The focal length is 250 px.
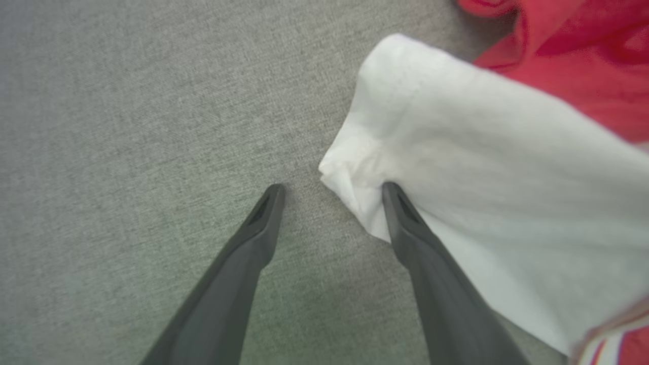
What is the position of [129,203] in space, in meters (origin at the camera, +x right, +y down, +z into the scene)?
(-0.080, 0.012, 0.099)

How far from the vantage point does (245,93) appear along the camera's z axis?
0.321 feet

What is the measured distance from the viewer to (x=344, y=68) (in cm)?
9.5

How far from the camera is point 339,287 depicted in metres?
0.09

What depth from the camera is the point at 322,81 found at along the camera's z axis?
0.10m

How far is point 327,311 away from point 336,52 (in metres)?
0.10

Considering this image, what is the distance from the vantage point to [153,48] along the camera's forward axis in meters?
0.10

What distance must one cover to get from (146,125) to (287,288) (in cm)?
8.7

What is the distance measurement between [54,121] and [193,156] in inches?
2.78

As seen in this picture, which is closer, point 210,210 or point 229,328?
point 229,328

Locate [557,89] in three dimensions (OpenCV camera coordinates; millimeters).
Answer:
(85, -31, 87)

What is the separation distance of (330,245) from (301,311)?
0.092 feet

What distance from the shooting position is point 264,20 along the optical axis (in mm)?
99

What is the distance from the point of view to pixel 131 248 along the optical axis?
0.10m

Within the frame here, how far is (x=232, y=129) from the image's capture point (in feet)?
0.32

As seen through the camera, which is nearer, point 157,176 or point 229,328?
point 229,328

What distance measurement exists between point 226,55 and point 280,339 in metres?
0.12

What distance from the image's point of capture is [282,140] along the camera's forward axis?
9.6cm

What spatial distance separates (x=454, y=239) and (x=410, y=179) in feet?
0.09

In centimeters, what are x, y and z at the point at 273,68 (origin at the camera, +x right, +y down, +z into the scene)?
(-2.0, -4.2, 9.8)
